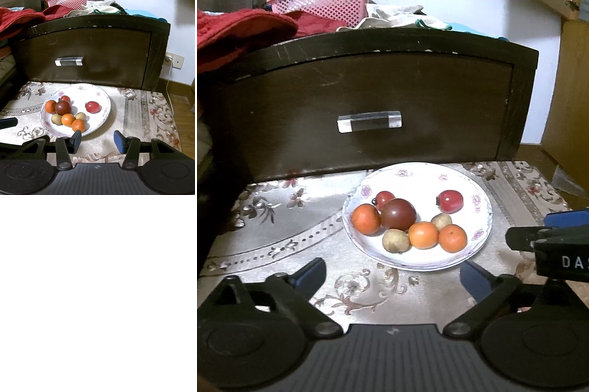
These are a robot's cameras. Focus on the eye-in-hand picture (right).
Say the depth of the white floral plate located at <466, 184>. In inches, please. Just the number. 11.7
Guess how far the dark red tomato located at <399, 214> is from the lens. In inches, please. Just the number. 9.6
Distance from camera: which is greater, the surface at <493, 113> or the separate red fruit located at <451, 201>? surface at <493, 113>
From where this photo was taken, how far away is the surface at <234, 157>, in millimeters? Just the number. 316
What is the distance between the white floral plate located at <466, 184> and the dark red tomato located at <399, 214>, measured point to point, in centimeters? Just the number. 11.4
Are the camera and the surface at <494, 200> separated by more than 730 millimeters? no
